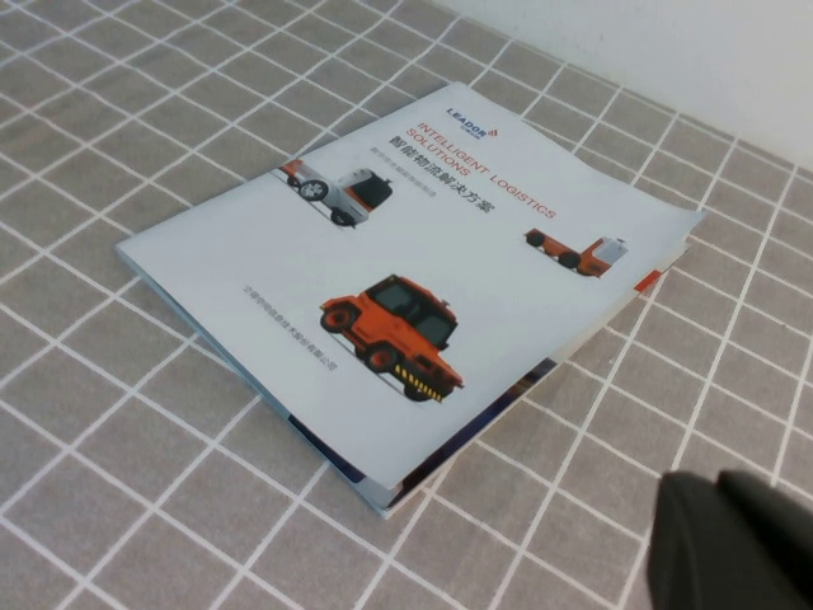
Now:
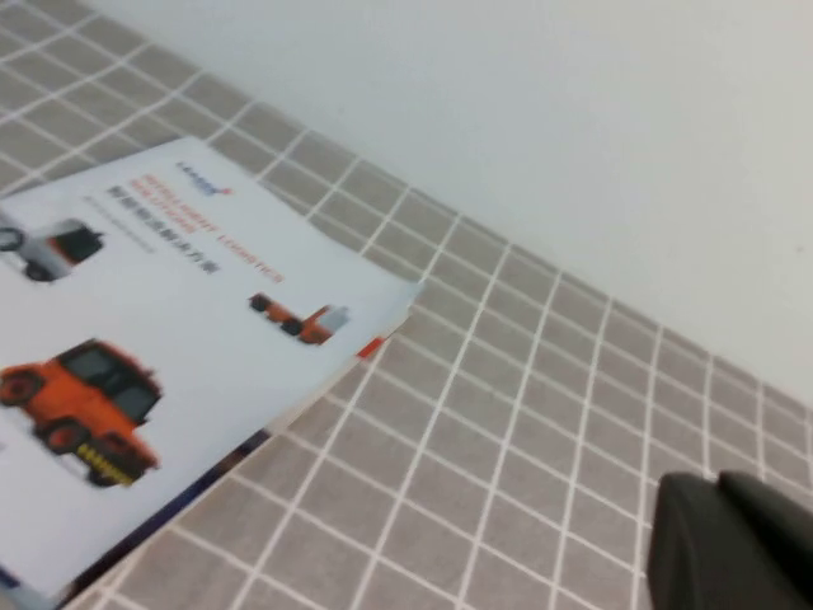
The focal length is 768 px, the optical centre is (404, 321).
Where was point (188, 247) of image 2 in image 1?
[464, 188]
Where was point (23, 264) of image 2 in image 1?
[329, 212]
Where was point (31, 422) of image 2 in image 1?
[353, 346]
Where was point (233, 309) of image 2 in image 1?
[510, 245]
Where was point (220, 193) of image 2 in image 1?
[488, 135]
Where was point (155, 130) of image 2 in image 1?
[423, 79]
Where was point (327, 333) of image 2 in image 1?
[604, 265]
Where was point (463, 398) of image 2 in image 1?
[751, 332]
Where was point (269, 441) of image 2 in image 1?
[555, 369]
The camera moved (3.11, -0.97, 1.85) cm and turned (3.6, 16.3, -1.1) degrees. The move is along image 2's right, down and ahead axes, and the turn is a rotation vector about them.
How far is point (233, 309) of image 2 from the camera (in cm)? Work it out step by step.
In image 1: (510, 245)
Lens distortion: small
Corrected for the turn = (510, 245) rotated by (-3.6, -16.3, 1.1) degrees = (291, 294)
Disparity in x = 291 - 233 = 58 px
Pixels from centre = 291 - 404 = -113 px
Depth = (focal length · move right - pixels from centre · move ahead) / disparity = (768 · 3.11 - (-113) · 1.85) / 58 = (2388.48 - (-209.05)) / 58 = 2597.53 / 58 = 44.8 cm
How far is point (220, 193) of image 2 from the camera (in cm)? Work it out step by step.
In image 1: (488, 135)
Lens distortion: small
Corrected for the turn = (488, 135) rotated by (-3.6, -16.3, 1.1) degrees = (271, 184)
Disparity in x = 271 - 220 = 51 px
Pixels from centre = 271 - 404 = -133 px
Depth = (focal length · move right - pixels from centre · move ahead) / disparity = (768 · 3.11 - (-133) · 1.85) / 51 = (2388.48 - (-246.05)) / 51 = 2634.53 / 51 = 51.7 cm
